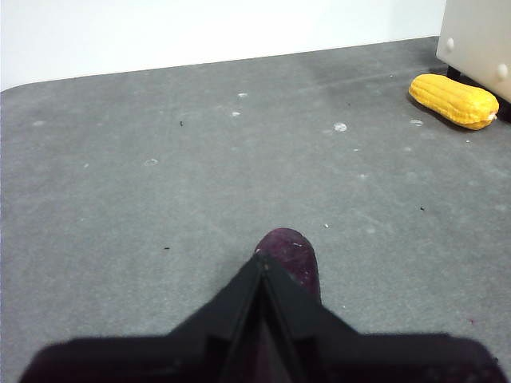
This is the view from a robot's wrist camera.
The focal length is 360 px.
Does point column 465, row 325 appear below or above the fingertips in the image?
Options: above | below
below
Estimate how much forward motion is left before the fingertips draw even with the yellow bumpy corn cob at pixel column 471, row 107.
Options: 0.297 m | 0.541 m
0.297 m
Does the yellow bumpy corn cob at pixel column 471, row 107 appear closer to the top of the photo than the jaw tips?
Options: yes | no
yes
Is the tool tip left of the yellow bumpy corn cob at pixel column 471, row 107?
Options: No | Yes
Yes
